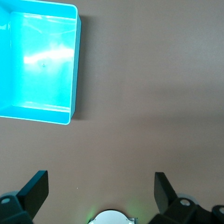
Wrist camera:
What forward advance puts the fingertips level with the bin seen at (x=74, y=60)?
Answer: Roughly 36.3 cm.
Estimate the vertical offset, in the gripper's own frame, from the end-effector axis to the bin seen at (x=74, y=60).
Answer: Up by 18.1 cm.
